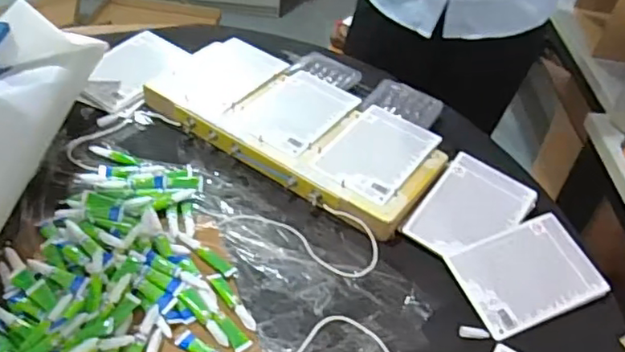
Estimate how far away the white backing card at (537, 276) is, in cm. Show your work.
Edges: (468, 300), (582, 250)
Real size: about 14.9 cm
Size in pixels = sqrt((582 - 468)^2 + (300 - 250)^2) = 124 px
Focal length: about 590 px
Distance from the camera = focal length * real size / size in pixels = 590 * 14.9 / 124 = 70.9 cm
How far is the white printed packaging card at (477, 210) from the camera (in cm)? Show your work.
Edges: (501, 173), (439, 255)
Real size: about 13.4 cm
Size in pixels = sqrt((501 - 439)^2 + (255 - 173)^2) = 103 px
Distance from the camera = focal length * real size / size in pixels = 590 * 13.4 / 103 = 76.8 cm
